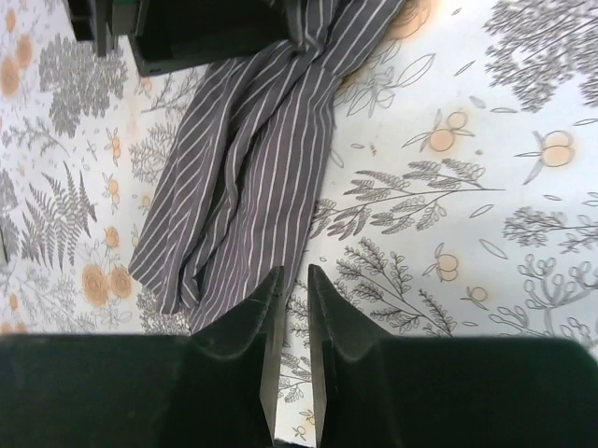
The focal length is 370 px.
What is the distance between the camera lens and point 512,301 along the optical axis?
0.168 metres

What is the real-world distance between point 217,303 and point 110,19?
17.1cm

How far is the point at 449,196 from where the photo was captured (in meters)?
0.177

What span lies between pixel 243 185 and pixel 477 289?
0.137 meters

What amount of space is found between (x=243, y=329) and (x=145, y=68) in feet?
0.467

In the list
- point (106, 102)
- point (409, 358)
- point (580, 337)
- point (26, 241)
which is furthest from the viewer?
point (26, 241)

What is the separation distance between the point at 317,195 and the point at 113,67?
20.8cm

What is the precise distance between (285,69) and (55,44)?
27.2 centimetres

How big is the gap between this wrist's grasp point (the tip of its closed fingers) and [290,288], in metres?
0.075

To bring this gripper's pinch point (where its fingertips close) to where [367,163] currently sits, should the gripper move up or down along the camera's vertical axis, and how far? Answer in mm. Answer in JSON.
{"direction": "up", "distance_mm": 53}

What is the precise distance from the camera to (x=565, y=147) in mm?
152

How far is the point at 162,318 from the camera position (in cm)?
29.4

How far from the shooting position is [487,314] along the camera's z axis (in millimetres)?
174

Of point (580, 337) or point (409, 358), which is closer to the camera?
point (409, 358)

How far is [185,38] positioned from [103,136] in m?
0.179

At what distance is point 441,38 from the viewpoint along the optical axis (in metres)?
0.171

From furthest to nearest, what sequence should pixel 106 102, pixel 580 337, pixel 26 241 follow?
pixel 26 241 > pixel 106 102 > pixel 580 337

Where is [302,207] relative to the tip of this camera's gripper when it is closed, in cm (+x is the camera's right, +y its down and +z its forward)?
(0.3, -3.0, 5.5)

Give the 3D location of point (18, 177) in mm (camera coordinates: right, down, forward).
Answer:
(-301, -54, 388)

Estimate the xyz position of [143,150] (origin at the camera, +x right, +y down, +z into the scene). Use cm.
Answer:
(-12.1, -6.0, 28.3)

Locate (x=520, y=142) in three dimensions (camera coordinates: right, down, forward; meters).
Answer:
(0.097, -0.038, 0.159)

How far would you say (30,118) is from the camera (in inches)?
14.22

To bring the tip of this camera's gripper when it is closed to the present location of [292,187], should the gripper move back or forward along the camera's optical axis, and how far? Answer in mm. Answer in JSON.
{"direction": "forward", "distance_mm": 47}

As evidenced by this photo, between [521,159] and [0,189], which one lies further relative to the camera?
[0,189]

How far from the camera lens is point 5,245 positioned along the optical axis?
1.382ft

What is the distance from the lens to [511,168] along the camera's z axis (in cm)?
16.2

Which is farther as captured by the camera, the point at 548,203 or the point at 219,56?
the point at 219,56
